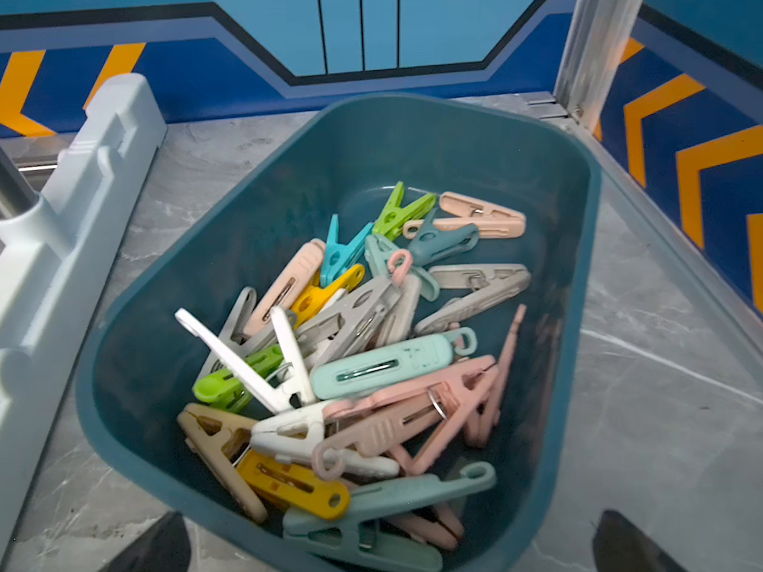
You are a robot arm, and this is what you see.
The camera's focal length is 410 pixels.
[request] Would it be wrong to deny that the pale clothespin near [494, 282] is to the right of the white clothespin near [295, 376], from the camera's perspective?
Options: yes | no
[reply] yes
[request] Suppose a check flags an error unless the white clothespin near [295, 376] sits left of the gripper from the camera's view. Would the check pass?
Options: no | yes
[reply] yes
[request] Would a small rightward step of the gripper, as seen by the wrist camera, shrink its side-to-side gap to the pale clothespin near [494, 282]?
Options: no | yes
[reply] yes
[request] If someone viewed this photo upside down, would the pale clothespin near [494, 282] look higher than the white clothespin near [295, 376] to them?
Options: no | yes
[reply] no
